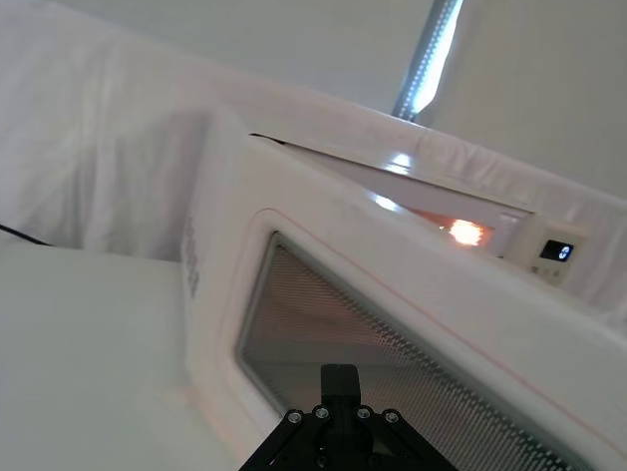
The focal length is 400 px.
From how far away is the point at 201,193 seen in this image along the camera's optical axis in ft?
1.688

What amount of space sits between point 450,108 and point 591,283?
0.658m

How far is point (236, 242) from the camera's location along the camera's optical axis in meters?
0.320

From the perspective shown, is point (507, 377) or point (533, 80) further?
point (533, 80)

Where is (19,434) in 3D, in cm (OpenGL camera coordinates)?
(-21.9, -14.9, -29.4)

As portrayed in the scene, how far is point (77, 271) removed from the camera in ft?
1.650

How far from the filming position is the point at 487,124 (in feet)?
3.357

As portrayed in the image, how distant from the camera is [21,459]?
0.279m

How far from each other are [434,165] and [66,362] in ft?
2.167

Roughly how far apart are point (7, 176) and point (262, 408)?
494mm

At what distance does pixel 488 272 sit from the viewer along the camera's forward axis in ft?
0.603

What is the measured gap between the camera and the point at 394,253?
0.711 feet

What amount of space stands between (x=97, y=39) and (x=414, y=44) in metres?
0.666

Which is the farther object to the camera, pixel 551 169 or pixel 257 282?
pixel 551 169

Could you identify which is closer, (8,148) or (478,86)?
(8,148)

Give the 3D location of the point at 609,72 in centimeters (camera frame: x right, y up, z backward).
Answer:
(79.2, 43.7, -104.3)

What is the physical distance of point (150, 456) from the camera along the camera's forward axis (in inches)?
12.13

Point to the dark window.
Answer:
(392,365)
